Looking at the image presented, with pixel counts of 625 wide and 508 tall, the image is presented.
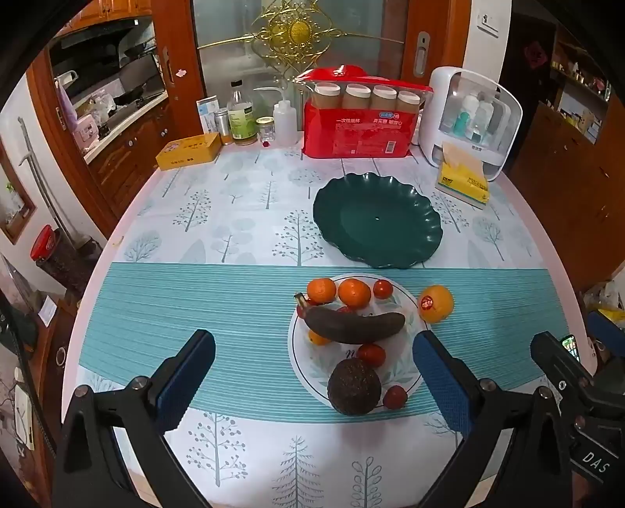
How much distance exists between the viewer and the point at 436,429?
0.23 m

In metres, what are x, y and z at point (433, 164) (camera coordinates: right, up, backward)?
(0.337, 0.276, -0.558)

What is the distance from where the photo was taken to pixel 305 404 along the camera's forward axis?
26.1cm

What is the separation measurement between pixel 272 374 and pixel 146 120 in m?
1.89

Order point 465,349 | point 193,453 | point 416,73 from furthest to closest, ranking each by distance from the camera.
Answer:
1. point 416,73
2. point 465,349
3. point 193,453

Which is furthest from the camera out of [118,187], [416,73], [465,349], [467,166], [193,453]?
[118,187]

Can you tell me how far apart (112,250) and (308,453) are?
1.780 ft

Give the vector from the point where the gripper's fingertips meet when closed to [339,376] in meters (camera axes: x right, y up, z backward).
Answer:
(0.030, -0.085, -0.108)

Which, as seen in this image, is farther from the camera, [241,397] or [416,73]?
[416,73]

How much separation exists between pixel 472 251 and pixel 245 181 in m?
0.51

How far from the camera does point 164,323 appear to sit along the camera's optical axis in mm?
316

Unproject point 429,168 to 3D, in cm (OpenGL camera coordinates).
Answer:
(32.2, 26.4, -56.3)

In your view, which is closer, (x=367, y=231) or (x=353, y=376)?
(x=353, y=376)

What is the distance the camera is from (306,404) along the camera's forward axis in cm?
26.1

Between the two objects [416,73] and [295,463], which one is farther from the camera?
[416,73]

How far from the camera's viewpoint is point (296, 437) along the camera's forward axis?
23.6 centimetres

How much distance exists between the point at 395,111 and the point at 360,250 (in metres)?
0.36

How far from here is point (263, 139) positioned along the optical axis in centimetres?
61.9

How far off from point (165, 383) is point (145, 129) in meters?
1.92

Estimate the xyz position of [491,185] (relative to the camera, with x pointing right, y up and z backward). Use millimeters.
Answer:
(537, 236, -540)

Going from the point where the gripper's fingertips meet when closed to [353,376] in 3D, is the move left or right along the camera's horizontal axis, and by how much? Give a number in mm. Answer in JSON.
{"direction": "right", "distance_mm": 45}

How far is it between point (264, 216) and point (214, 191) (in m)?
0.16

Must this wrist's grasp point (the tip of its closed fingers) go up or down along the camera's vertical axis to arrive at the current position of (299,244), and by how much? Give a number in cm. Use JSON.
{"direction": "up", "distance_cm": 7.0}

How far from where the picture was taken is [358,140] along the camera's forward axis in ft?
1.70

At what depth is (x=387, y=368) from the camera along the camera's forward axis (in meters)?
0.29

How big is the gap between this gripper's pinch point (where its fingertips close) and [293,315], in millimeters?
205

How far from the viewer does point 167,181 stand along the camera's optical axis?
0.53 m
